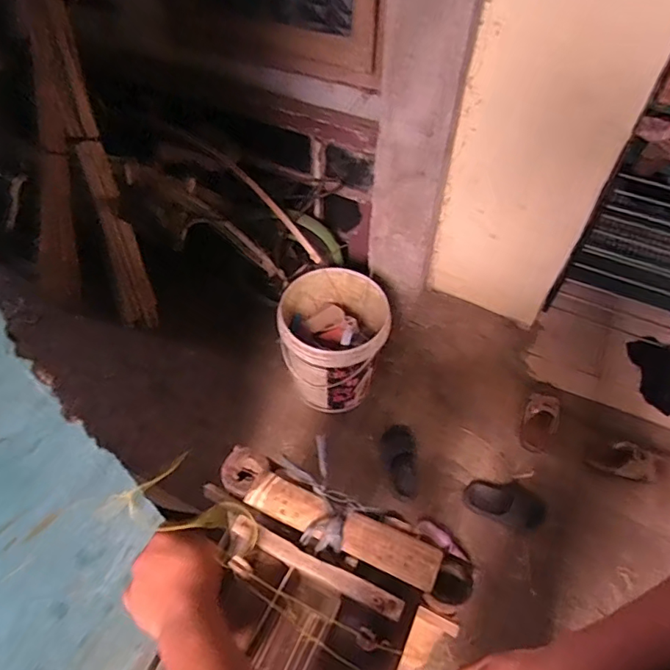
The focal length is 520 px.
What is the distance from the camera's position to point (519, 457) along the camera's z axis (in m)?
1.560

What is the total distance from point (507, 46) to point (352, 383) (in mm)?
940

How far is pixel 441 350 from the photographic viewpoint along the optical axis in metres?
1.789

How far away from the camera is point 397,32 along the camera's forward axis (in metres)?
1.076

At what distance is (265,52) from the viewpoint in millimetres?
1411

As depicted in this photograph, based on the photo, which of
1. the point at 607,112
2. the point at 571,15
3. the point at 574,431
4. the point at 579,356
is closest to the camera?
the point at 571,15

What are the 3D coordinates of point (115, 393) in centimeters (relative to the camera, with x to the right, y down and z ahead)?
(-67.8, 18.1, 159.2)

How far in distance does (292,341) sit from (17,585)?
875 mm

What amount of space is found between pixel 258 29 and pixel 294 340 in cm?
83.2

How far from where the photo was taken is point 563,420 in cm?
162.0

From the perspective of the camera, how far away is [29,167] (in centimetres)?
165.0

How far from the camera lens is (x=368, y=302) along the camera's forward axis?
1.579 m

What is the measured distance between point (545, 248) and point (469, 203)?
0.279 m

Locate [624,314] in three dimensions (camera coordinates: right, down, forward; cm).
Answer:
(103.8, -7.2, 184.4)

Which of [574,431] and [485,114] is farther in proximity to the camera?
[574,431]

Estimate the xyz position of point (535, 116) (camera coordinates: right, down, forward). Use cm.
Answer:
(52.5, -57.3, 135.0)

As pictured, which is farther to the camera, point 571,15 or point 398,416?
point 398,416

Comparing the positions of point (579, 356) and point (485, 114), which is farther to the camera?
point (579, 356)

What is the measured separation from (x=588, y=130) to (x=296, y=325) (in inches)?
36.48

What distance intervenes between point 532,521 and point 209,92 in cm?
154.4

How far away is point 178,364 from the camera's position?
1.727 meters

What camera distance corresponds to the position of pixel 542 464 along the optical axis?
1532 mm

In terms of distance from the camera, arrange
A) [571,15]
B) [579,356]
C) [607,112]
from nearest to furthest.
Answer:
[571,15] < [607,112] < [579,356]
